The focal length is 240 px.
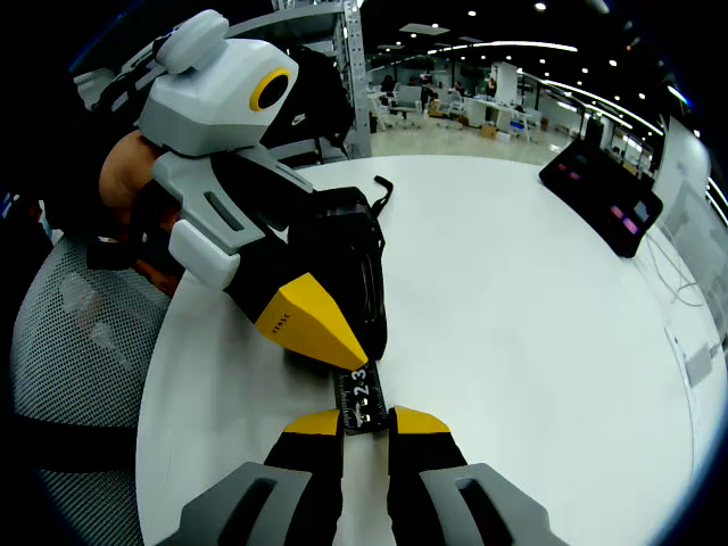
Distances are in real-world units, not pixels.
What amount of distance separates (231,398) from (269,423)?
3.5 centimetres

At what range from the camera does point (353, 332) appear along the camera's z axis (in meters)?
0.12

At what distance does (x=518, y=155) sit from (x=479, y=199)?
321.8 centimetres

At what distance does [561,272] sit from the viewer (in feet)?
0.60

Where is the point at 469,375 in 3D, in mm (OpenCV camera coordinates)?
(64, 54, 135)

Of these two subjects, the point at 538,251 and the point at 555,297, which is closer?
the point at 555,297

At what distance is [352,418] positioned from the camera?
0.342 feet

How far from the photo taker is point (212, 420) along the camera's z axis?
0.400 ft

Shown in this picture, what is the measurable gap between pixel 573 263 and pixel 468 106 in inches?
170.59

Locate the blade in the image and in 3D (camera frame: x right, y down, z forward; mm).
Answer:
(362,393), at (-2, 51, 111)

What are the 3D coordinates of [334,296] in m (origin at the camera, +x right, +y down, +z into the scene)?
(-0.015, 0.003, 0.111)

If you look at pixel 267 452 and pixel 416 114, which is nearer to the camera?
pixel 267 452

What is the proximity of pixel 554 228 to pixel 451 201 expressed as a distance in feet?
0.47

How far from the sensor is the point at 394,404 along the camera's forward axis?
12.9 centimetres

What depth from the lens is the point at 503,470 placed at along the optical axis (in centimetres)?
9.2

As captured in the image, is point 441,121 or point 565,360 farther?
point 441,121

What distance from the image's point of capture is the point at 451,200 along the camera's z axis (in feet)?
0.88

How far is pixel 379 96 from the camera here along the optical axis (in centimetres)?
295.3

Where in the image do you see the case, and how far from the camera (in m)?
(347, 267), 0.107 m
